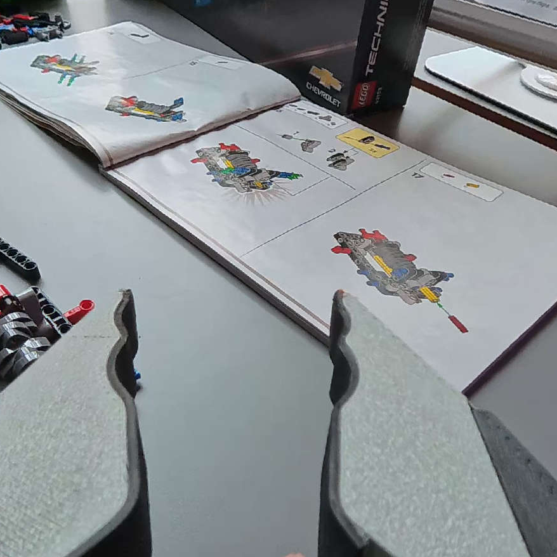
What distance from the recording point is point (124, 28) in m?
0.58

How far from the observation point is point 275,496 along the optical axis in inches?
7.36

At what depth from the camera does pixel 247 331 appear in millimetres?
253

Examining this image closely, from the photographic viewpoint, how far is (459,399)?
96mm

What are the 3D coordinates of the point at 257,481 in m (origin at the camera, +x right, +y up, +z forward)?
(-0.009, -0.081, 0.191)

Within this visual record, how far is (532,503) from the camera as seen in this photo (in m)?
0.07

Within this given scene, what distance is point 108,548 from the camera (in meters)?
0.06

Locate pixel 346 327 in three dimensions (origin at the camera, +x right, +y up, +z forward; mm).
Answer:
(15, -12, 119)

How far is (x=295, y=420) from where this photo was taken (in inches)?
8.45

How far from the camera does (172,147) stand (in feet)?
1.25

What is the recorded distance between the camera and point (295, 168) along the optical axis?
367 mm
